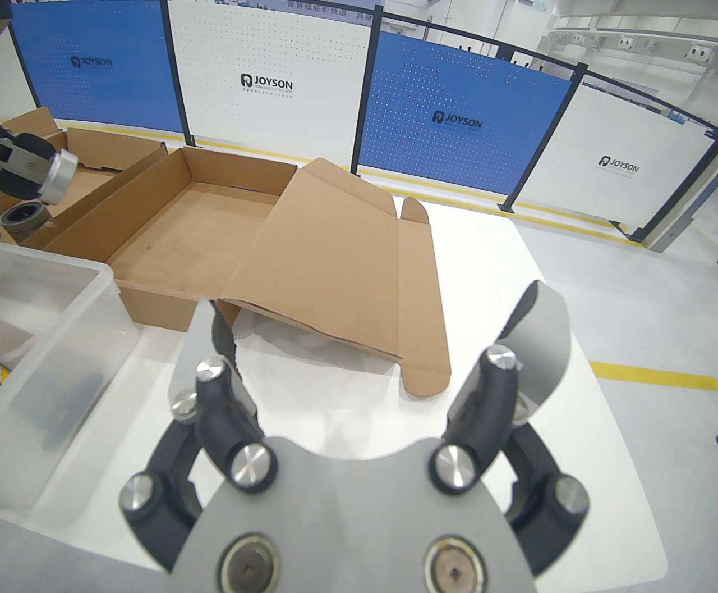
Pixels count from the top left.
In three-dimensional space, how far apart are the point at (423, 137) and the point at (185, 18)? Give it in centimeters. Close to 194.1 cm.
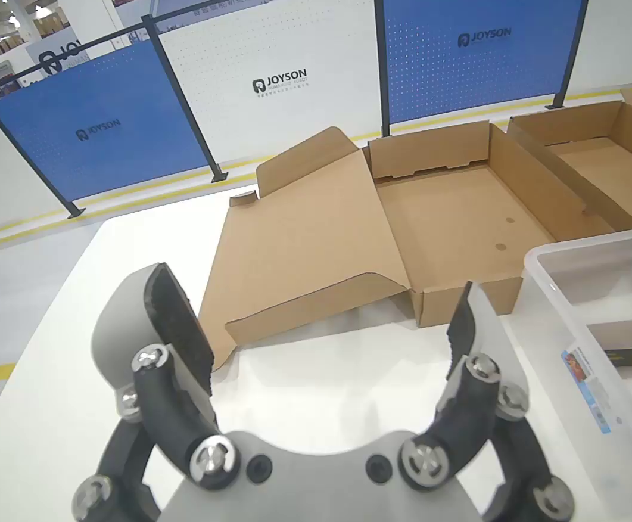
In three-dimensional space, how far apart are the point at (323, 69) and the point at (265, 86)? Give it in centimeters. Close to 44.0 cm.
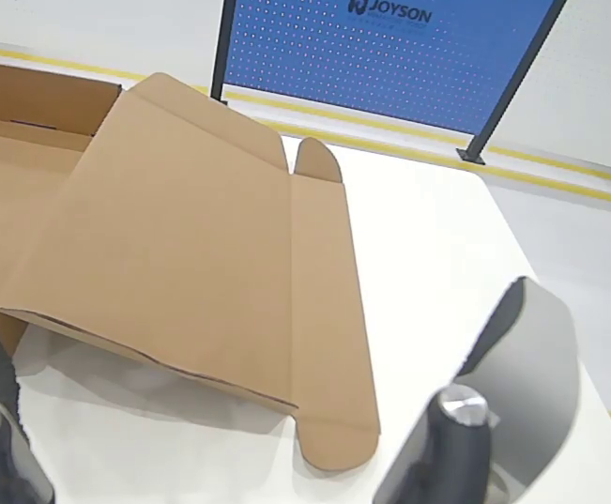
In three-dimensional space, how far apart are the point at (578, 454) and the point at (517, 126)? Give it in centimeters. Close to 264.4 cm.
